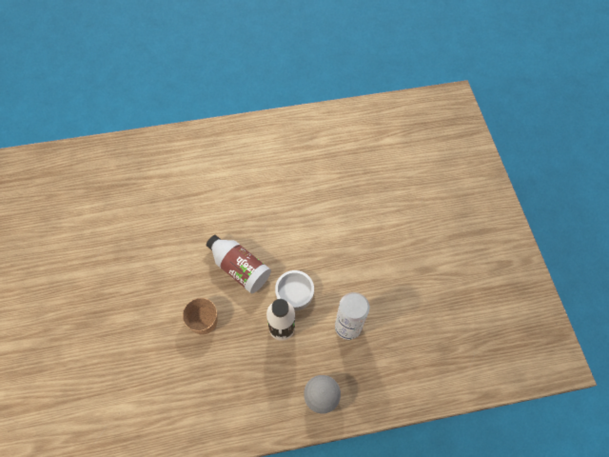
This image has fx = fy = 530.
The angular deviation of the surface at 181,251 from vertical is 90°.
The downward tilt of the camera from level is 64°.
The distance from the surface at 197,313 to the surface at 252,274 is 13.9 cm.
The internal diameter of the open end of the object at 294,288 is 6.8 cm.
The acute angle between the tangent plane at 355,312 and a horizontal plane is 1°.
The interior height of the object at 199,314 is 4.2 cm.
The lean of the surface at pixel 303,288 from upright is 89°.
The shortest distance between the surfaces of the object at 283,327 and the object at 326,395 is 9.3 cm.
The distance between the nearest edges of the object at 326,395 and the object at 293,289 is 13.8 cm.
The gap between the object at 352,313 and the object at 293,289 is 6.2 cm.
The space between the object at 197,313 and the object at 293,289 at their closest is 11.9 cm.
